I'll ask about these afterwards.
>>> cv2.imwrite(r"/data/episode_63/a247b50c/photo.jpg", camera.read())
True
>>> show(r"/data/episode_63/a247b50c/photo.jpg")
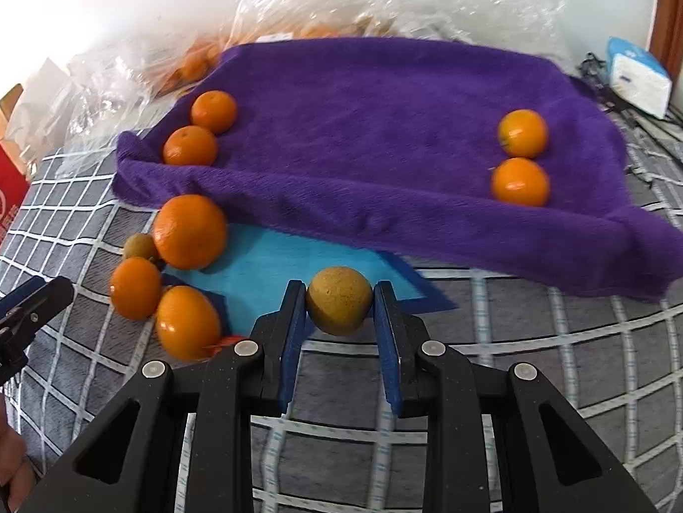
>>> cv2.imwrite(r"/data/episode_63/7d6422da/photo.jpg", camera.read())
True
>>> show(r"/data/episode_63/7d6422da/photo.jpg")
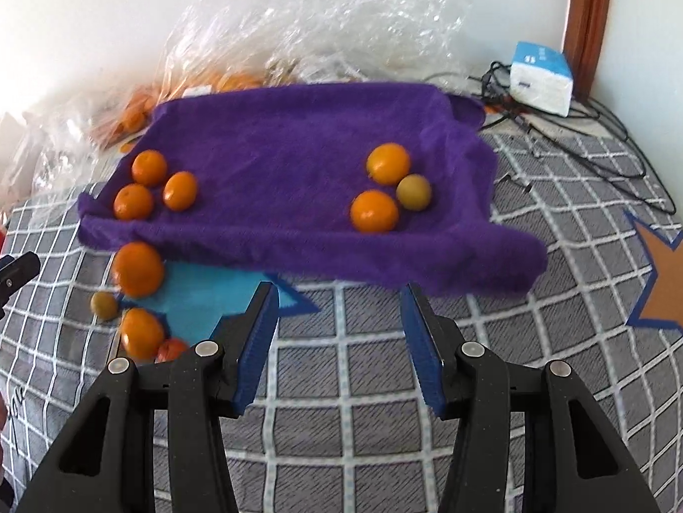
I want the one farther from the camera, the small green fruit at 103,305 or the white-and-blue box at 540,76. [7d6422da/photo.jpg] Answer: the white-and-blue box
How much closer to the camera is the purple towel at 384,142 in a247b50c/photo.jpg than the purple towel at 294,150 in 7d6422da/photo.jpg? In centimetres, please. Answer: 8.7 cm
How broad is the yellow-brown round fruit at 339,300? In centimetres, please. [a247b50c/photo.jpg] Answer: around 2.5 cm
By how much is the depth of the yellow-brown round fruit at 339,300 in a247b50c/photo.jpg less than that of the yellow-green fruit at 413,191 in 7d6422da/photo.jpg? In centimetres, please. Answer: 11.2 cm
